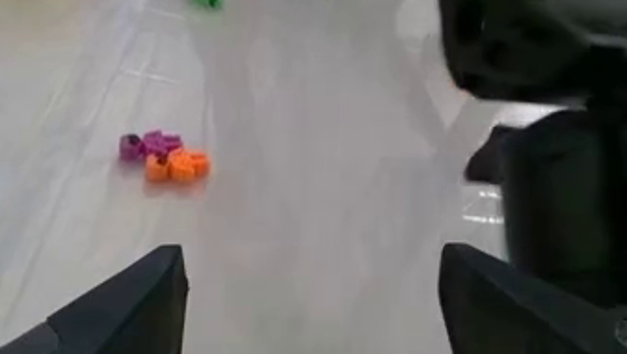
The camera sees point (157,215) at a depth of 0.316 m.
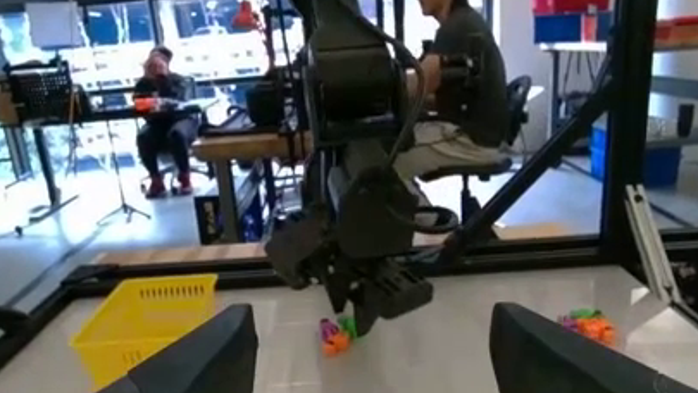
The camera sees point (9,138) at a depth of 3.718 m.
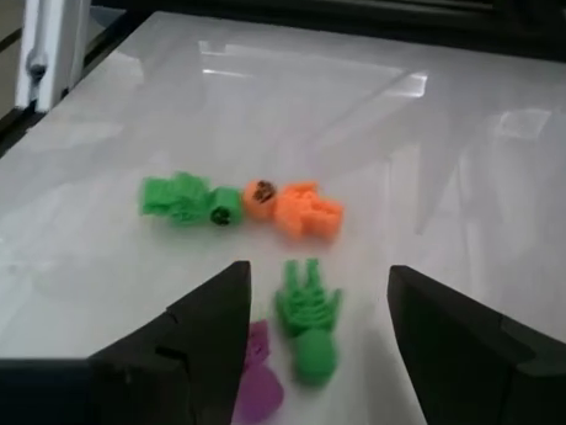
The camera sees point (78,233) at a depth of 0.143 m.
